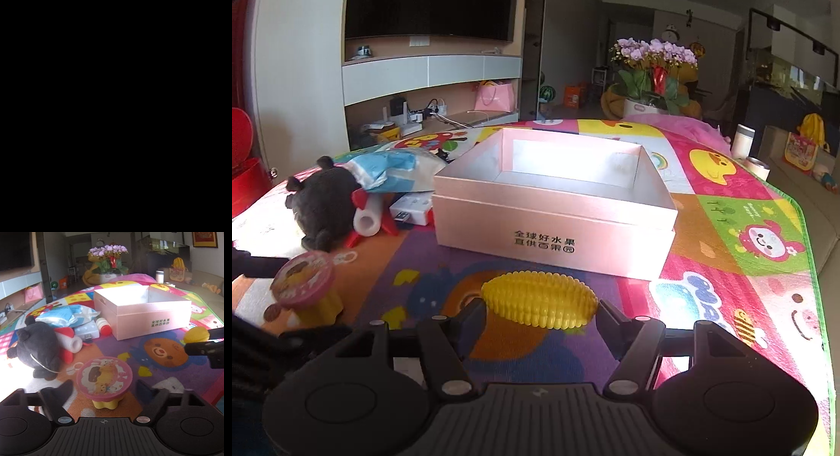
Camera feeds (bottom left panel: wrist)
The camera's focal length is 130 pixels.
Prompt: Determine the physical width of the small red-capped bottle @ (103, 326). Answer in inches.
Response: 0.9 inches.

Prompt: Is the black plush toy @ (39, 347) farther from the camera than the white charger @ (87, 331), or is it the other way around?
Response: The white charger.

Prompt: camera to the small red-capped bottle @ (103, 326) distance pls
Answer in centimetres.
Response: 25.9 centimetres.

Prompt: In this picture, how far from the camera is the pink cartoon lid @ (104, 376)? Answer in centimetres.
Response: 12.7 centimetres.

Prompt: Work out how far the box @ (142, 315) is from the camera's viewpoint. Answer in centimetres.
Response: 23.4 centimetres.

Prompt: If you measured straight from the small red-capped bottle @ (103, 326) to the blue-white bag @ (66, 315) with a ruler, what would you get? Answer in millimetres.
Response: 77 millimetres.

